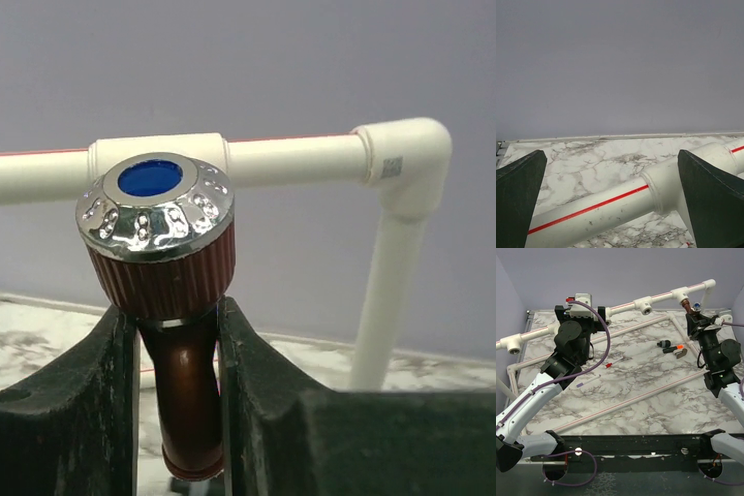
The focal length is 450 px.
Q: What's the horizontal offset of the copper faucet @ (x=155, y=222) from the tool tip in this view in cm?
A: Left: 0.5 cm
